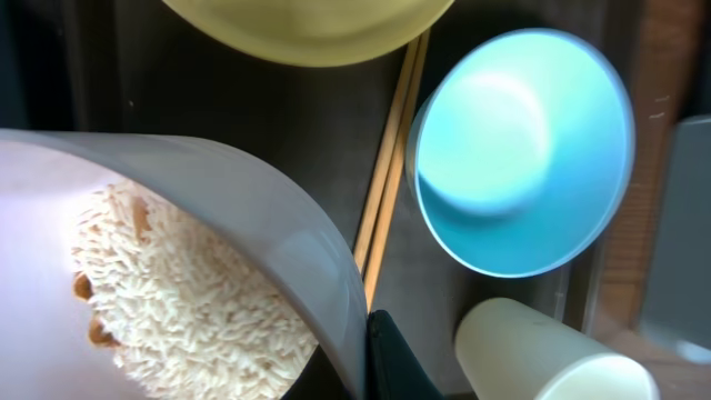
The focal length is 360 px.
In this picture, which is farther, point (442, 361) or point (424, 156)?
point (442, 361)

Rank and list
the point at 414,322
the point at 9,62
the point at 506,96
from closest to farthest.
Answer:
1. the point at 9,62
2. the point at 506,96
3. the point at 414,322

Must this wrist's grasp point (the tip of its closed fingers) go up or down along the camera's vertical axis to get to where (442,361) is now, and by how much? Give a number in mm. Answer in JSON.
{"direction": "down", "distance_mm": 76}

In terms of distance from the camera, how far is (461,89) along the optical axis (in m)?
0.207

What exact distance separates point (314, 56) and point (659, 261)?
28.1 cm

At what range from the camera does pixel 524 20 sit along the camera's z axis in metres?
0.210

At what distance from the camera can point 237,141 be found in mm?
190

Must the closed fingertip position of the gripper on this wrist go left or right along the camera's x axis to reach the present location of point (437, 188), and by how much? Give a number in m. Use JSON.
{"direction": "right", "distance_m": 0.048}

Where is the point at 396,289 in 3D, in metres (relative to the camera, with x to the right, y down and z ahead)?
(0.024, 0.056, 0.227)

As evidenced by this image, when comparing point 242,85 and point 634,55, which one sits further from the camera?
point 634,55

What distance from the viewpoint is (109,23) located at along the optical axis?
16.7cm

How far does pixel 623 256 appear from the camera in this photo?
263mm

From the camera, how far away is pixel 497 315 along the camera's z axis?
218 millimetres

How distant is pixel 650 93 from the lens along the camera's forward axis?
0.788 feet

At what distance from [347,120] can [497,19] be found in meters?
0.106

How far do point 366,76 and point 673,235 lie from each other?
244 mm

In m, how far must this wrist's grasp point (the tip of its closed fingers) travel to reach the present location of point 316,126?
0.128

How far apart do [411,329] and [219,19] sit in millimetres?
208

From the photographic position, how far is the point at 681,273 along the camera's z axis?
0.812 ft

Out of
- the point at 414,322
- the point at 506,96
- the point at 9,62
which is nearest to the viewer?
the point at 9,62

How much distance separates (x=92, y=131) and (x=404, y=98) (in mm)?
160

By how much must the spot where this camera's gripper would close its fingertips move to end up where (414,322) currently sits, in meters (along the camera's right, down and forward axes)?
(0.038, 0.046, 0.139)

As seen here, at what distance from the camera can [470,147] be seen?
0.714 ft

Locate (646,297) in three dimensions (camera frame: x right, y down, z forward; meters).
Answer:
(0.219, 0.073, 0.271)

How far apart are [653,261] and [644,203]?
0.046 m

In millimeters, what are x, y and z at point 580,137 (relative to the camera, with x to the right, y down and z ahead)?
(125, -36, 202)

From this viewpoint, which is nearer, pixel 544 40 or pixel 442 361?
pixel 544 40
